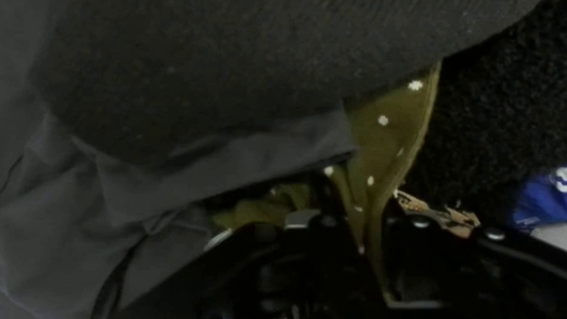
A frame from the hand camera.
1. Between point (220, 98) and point (363, 297), which is at greater depth?
Point (220, 98).
2. Calculate the distance from point (373, 244) to point (397, 307). I need it in metres. No need to be exact.
0.04 m.
3. Work out how far point (373, 244) is from the camera's viewpoint. I need it in metres. No need to be exact.
0.14 m.
4. Point (71, 309) nearer to the lens than point (139, 203)?
No.
5. For point (397, 307) and point (130, 104), whose distance to the camera is larger?
Point (130, 104).
6. If you measured straight from point (71, 309) to point (363, 297) with a ruler, what would you get in metres? No need to be exact.
0.14 m.
7. Between point (139, 203) and point (220, 98), what's the distance in metres? No need to be exact.
0.05 m.
